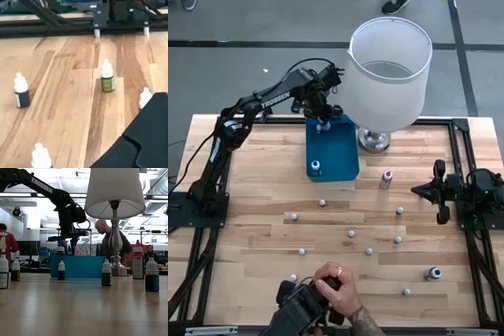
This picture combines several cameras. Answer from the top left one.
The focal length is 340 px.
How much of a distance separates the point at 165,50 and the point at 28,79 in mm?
257

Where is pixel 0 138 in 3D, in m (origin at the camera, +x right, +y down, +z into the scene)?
(-0.097, 0.064, 0.438)

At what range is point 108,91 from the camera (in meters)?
0.519

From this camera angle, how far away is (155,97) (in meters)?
0.099

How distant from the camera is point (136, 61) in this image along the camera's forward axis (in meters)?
0.606

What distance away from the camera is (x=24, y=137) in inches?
17.10

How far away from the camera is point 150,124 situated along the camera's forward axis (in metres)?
0.081

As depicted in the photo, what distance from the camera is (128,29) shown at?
0.742 meters

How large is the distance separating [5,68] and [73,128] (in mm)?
241

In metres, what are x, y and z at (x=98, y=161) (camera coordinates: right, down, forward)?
(0.003, 0.014, 0.067)

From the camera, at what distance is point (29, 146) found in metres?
0.418

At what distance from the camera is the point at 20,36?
78.2 centimetres

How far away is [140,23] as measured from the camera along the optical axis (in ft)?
2.399

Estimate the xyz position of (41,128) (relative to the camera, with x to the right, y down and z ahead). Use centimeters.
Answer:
(-5.0, 5.4, 44.9)

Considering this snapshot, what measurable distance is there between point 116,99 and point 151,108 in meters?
0.404
